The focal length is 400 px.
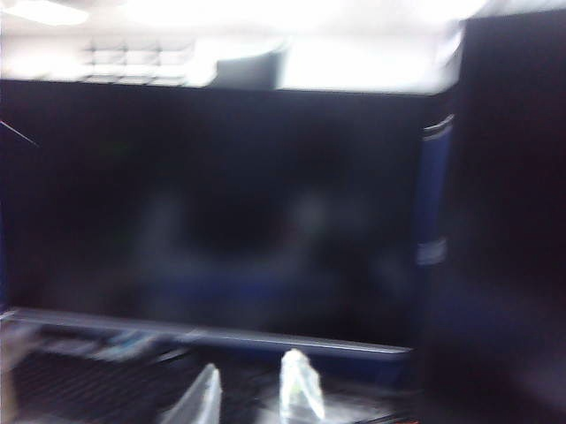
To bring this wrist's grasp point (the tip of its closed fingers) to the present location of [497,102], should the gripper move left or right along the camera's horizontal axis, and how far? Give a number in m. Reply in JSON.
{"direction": "right", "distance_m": 0.214}

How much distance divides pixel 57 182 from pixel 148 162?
13.7cm

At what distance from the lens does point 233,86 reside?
0.511 metres

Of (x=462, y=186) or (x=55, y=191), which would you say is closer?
(x=462, y=186)

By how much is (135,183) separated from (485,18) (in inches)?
17.85

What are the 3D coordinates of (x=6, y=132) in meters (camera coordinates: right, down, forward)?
(-0.385, -0.106, 0.551)

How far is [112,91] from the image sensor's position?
522 millimetres

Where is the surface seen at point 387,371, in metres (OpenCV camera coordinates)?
(0.172, 0.277, 0.696)

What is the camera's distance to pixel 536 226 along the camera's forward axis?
1.336 ft

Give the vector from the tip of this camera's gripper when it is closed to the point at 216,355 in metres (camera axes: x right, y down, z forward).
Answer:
(-0.115, 0.212, 0.597)

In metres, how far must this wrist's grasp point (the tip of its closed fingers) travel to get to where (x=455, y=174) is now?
0.398

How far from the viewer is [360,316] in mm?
570

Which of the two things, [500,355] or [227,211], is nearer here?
[500,355]

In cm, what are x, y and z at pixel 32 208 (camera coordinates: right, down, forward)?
(-36.5, -0.3, 57.6)

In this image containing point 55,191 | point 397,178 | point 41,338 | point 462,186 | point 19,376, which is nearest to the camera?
point 462,186

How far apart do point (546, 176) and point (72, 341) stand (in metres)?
0.786

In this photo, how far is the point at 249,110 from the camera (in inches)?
20.10

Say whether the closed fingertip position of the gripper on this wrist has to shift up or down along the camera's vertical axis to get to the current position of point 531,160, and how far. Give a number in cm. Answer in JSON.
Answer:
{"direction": "up", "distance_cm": 8.6}

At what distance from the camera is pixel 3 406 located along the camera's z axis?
1.910 ft

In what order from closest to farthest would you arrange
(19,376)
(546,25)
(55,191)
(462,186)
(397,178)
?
(546,25) < (462,186) < (397,178) < (55,191) < (19,376)

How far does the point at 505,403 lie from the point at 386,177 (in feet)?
0.987

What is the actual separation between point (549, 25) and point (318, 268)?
37.1cm

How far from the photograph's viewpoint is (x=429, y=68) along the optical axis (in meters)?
0.523

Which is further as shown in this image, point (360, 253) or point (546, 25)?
point (360, 253)

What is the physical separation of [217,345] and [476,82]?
1.906ft

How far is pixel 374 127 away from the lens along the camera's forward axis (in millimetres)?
502

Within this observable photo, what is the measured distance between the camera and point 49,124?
0.541m
